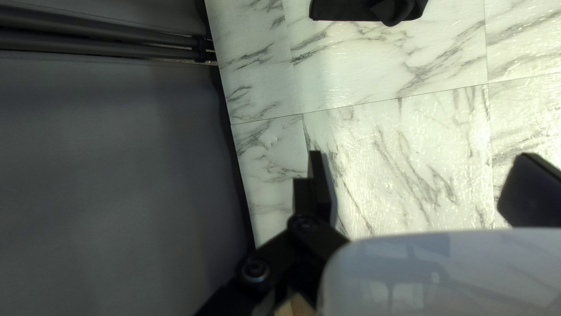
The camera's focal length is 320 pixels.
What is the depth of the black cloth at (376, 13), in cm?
51.3
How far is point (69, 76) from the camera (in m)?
0.390
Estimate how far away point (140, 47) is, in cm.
48.7
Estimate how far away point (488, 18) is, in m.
0.469
